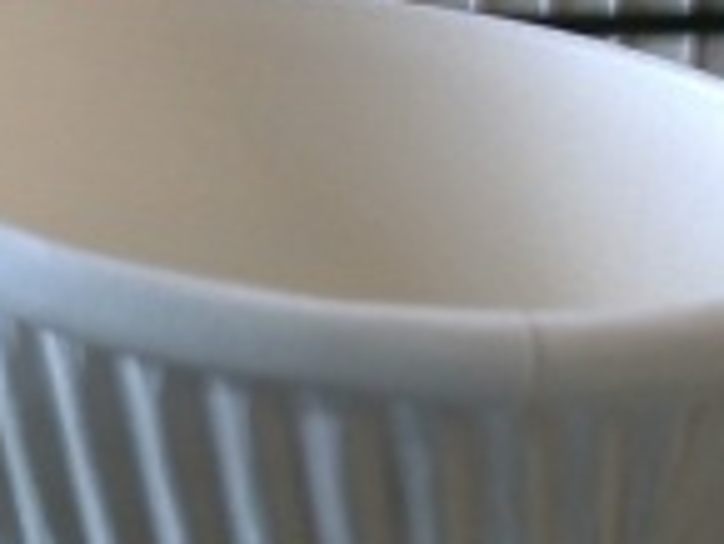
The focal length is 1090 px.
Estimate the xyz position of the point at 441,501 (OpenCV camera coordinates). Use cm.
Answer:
(0.3, 1.0, 5.3)

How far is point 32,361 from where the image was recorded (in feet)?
0.165

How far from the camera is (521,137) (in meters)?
0.104

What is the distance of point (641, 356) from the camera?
52mm

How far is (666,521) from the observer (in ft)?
0.196

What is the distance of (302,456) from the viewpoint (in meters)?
0.051

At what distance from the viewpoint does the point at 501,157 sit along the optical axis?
10.4 centimetres

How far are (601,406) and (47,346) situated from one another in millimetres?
25

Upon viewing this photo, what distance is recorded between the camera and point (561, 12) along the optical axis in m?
0.239

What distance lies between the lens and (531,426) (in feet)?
0.169

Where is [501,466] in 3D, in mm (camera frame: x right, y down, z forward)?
(6, 9, 52)

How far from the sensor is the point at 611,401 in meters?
0.052

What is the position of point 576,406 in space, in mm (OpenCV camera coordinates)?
(9, 6, 52)
